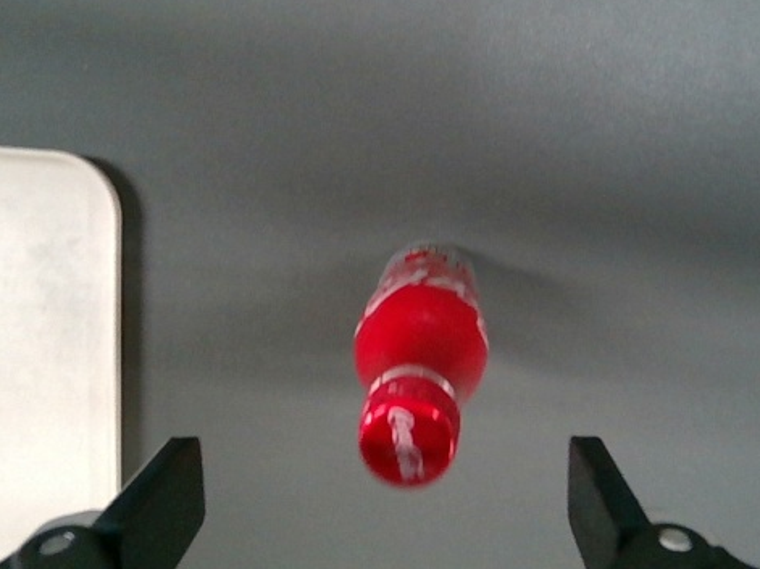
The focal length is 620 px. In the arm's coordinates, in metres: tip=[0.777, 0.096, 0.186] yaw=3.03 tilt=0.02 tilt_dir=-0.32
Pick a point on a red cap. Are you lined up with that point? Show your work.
Red cap: at (412, 416)
Spot straight below the gripper: (382, 424)
Gap right in the image ~ 0.009 m
Gap up in the image ~ 0.002 m
Image right, in the arm's axes = (cos(yaw), sin(yaw)) = (cos(3.03), sin(3.03)) = (-0.994, 0.111)
Image up, in the arm's axes = (-sin(yaw), cos(yaw)) = (-0.111, -0.994)
Move = gap right * image right + gap up * image up = 0.009 * (-0.994, 0.111) + 0.002 * (-0.111, -0.994) = (-0.009, -0.001) m
Goal = tip + move = (0.777, 0.096) + (-0.009, -0.001) = (0.768, 0.095) m
Distance to move = sqrt((-0.009)**2 + (-0.001)**2) = 0.009 m
Lined up (within 0.02 m)? 0.009 < 0.02, so yes
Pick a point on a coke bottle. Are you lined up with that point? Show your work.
Coke bottle: at (421, 344)
Spot straight below the gripper: (382, 424)
Gap right in the image ~ 0.011 m
Gap up in the image ~ 0.011 m
Image right, in the arm's axes = (cos(yaw), sin(yaw)) = (cos(3.03), sin(3.03)) = (-0.994, 0.111)
Image up, in the arm's axes = (-sin(yaw), cos(yaw)) = (-0.111, -0.994)
Move = gap right * image right + gap up * image up = 0.011 * (-0.994, 0.111) + 0.011 * (-0.111, -0.994) = (-0.012, -0.010) m
Goal = tip + move = (0.777, 0.096) + (-0.012, -0.010) = (0.765, 0.086) m
Distance to move = sqrt((-0.012)**2 + (-0.010)**2) = 0.016 m
Lined up (within 0.02 m)? 0.016 < 0.02, so yes
